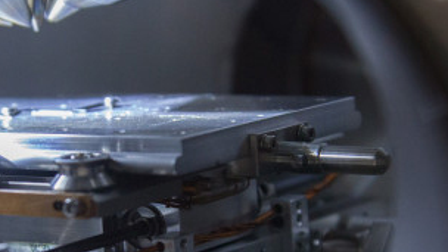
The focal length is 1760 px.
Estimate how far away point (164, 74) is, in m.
0.57
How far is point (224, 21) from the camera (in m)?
0.56
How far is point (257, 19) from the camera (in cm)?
56.4
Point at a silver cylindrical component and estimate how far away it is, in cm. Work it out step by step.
Position in the image: (329, 158)
Opposite edges: (263, 155), (391, 162)
Span in the image = √((391 - 263)² + (162 - 155)²) = 128 px
Actual span ≈ 3.6 cm
Distance from the camera = focal length · actual span / span in the image = 1760 · 3.6 / 128 = 49.5 cm
